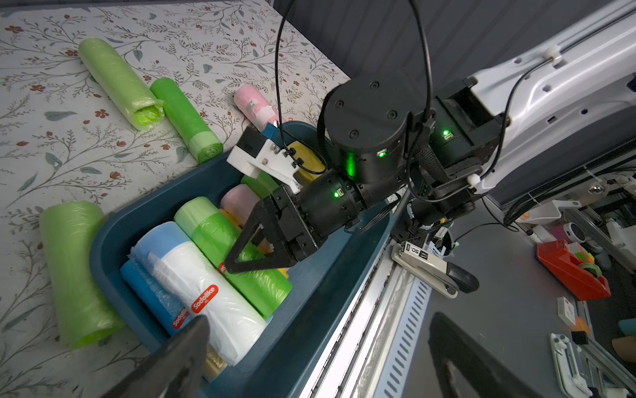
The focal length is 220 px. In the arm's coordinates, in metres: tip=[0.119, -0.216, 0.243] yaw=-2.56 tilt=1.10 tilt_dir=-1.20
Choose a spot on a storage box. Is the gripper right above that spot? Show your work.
Storage box: at (309, 309)
Going straight down, the gripper lands at: (258, 342)
Gap right in the image ≈ 0.079 m
Gap up in the image ≈ 0.042 m
Image right, in the arm's axes = (cos(yaw), sin(yaw)) = (cos(-2.56), sin(-2.56)) = (-0.836, -0.549)
Image up, in the arm's axes = (-sin(yaw), cos(yaw)) = (0.549, -0.836)
Move = gap right × image right + gap up × image up = 0.079 × (-0.836, -0.549) + 0.042 × (0.549, -0.836) = (-0.043, -0.078) m
New position = tip + move = (0.119, -0.216) + (-0.043, -0.078) = (0.076, -0.294) m
Distance to move = √((-0.043)² + (-0.078)²) = 0.089 m
Lined up (within 0.02 m)? 0.089 ≥ 0.02, so no
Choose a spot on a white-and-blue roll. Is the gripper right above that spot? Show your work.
White-and-blue roll: at (206, 286)
Going straight down, the gripper lands at: (258, 342)
Gap right in the image ≈ -0.056 m
Gap up in the image ≈ 0.042 m
Image right, in the arm's axes = (cos(yaw), sin(yaw)) = (cos(-2.56), sin(-2.56)) = (-0.836, -0.549)
Image up, in the arm's axes = (-sin(yaw), cos(yaw)) = (0.549, -0.836)
Move = gap right × image right + gap up × image up = -0.056 × (-0.836, -0.549) + 0.042 × (0.549, -0.836) = (0.070, -0.004) m
New position = tip + move = (0.119, -0.216) + (0.070, -0.004) = (0.189, -0.220) m
Distance to move = √(0.070² + (-0.004)²) = 0.070 m
Lined up (within 0.02 m)? 0.070 ≥ 0.02, so no
